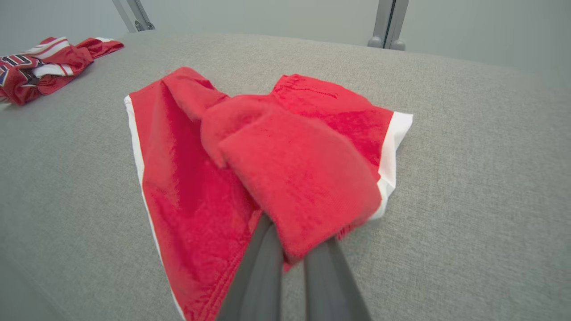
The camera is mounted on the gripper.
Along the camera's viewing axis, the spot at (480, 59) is 57.4 centimeters out.
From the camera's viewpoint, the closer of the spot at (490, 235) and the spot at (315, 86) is the spot at (490, 235).
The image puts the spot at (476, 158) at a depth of 19.7 centimeters.
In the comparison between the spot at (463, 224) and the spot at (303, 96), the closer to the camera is the spot at (463, 224).
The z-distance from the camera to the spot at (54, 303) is 18.4 centimeters.
